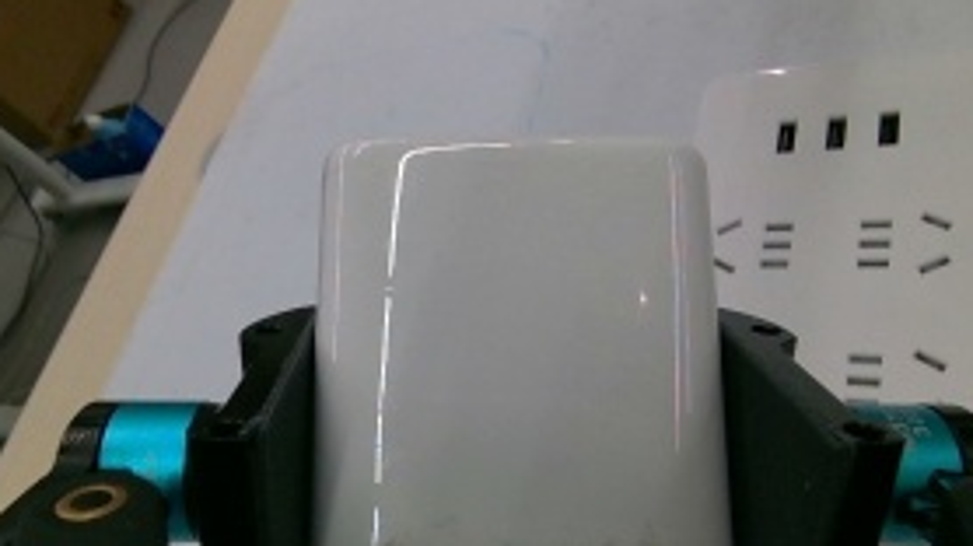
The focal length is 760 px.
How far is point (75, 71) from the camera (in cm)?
278.1
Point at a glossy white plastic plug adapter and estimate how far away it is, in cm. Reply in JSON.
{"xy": [519, 414], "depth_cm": 8.5}
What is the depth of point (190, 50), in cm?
264.0
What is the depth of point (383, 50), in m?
0.412
